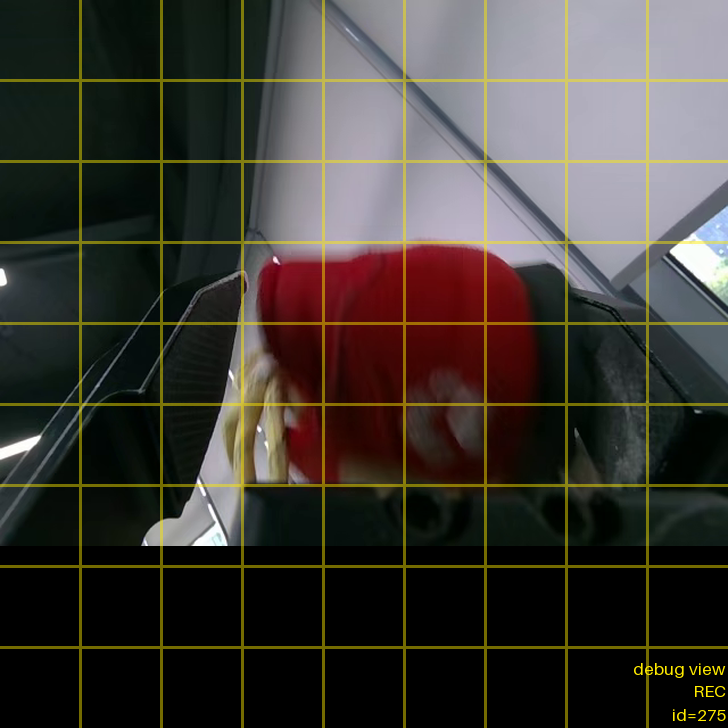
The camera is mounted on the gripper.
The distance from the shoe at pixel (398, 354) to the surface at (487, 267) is 2.6 cm.
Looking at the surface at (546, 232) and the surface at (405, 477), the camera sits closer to the surface at (405, 477).
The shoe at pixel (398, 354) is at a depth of 8.3 cm.
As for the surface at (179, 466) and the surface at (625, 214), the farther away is the surface at (625, 214).
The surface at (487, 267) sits 9.0 cm from the camera.
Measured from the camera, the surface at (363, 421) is 8.4 cm away.
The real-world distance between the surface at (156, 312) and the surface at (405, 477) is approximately 5.4 cm.
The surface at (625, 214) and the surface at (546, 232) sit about 15.0 cm from each other.
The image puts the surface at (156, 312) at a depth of 7.6 cm.
